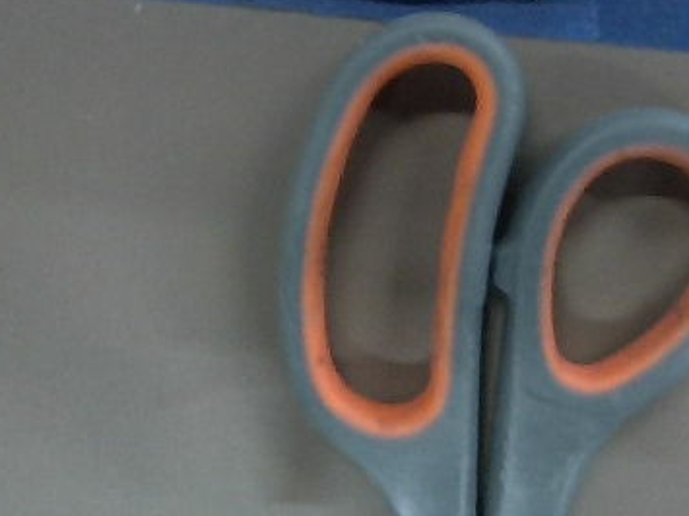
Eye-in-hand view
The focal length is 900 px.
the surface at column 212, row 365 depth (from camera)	16 cm.
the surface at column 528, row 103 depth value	15 cm.
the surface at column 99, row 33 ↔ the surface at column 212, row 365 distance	6 cm.
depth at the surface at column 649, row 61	15 cm.
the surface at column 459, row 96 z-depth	15 cm.
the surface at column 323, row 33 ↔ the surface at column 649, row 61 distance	5 cm.
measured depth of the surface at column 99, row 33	15 cm.
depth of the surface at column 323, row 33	15 cm.
